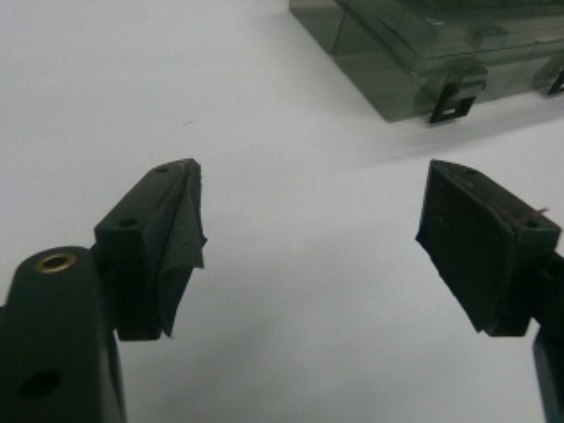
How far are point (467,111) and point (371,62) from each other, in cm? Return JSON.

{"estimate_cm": 6.4}

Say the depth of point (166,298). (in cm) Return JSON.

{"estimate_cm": 8.6}

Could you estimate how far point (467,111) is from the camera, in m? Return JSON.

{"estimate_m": 0.217}

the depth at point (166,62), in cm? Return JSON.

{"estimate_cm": 21.1}

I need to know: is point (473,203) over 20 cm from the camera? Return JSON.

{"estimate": false}

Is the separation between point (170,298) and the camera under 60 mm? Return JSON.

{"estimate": false}

